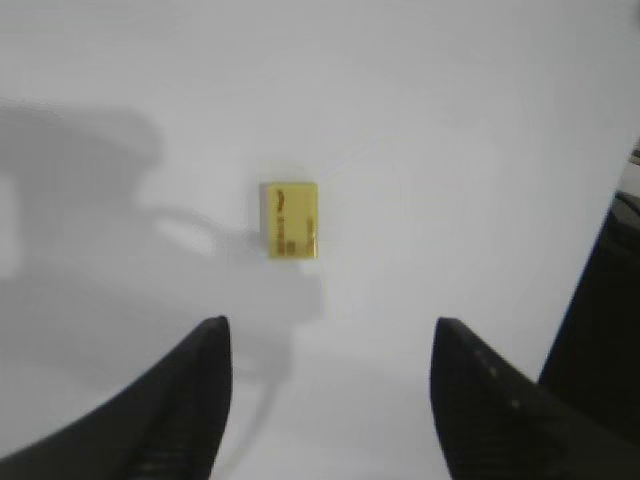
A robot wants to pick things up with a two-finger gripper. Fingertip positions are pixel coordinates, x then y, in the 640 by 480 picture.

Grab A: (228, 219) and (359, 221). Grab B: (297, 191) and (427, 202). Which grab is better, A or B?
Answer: A

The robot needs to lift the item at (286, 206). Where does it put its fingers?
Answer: [[243, 219], [343, 219]]

